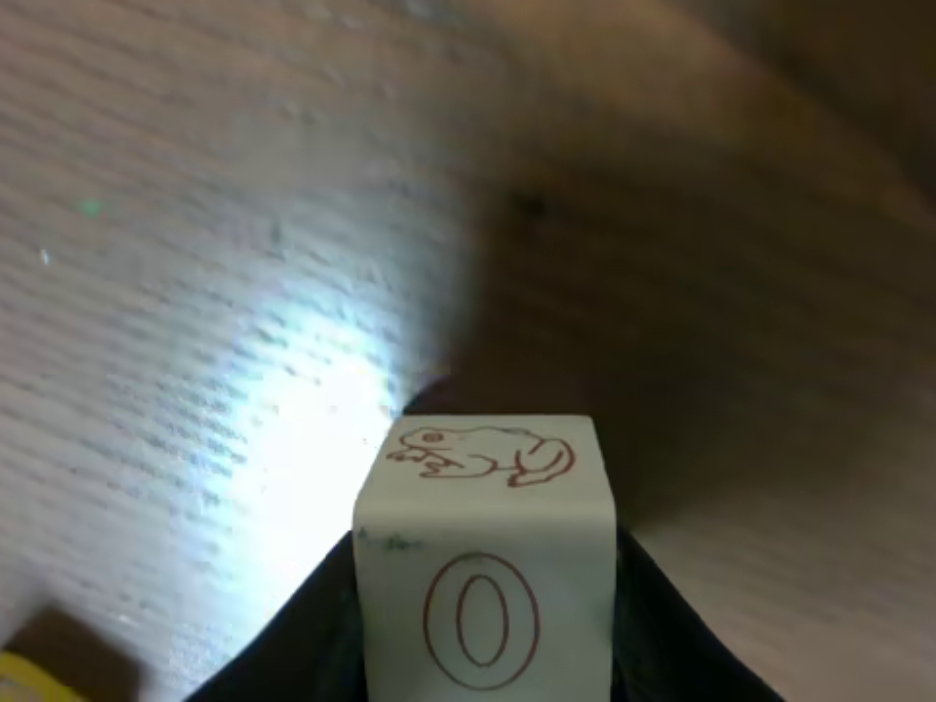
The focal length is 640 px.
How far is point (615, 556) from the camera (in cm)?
7.4
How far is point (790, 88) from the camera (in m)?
0.08
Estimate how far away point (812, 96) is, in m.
0.08
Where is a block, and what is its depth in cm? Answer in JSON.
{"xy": [484, 523], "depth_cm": 7.3}
